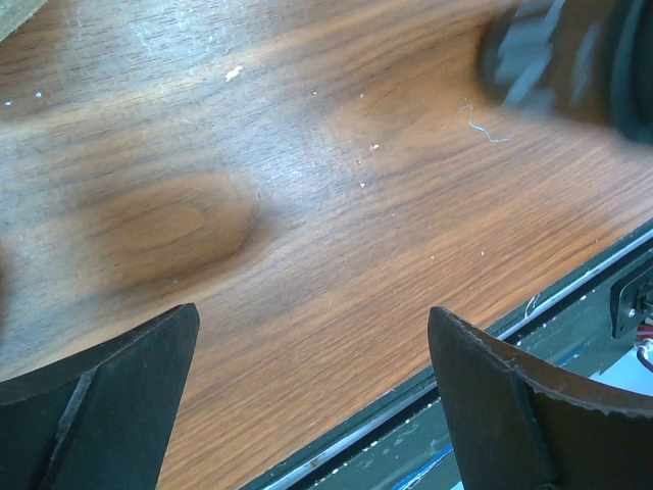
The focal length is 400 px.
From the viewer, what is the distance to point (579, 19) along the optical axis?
0.266 metres

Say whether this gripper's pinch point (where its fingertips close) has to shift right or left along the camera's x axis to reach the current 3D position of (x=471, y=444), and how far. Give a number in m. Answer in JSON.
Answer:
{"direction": "right", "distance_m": 0.044}

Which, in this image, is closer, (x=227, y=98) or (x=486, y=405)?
(x=486, y=405)

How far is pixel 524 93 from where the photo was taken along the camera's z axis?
26.3 cm

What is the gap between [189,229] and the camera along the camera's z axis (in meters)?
0.186

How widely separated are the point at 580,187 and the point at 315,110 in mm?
249

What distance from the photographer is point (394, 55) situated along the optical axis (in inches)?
8.22

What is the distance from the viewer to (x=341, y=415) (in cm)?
27.2

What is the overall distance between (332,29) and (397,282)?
0.151 meters

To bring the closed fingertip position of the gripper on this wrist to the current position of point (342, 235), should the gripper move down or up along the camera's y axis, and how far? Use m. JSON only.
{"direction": "up", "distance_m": 0.032}

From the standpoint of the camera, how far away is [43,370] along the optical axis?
8.6cm

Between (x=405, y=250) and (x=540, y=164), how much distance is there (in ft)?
0.428

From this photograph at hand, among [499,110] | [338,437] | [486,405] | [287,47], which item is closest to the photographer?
[486,405]

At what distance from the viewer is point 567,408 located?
6.2 centimetres

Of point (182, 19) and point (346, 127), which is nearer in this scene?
point (182, 19)

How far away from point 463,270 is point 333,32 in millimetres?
180

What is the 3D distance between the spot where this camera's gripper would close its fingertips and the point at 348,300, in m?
0.098

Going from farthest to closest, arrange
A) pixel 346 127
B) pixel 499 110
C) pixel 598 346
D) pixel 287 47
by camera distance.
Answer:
pixel 598 346, pixel 499 110, pixel 346 127, pixel 287 47

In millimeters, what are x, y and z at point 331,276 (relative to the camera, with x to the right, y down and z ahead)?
(-1, 16, 233)

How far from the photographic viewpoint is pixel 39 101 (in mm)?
146

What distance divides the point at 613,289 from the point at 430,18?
0.345 metres

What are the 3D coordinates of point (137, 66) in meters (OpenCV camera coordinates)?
(-0.078, -0.072, 0.157)

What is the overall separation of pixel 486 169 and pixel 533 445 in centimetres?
22.4

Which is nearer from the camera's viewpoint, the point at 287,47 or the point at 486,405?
the point at 486,405

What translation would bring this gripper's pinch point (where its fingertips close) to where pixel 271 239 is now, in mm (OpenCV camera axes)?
(-24, -29, 59)

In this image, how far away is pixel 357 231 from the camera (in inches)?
9.13

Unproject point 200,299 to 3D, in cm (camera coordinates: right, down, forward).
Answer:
(-6.6, 2.6, 19.9)
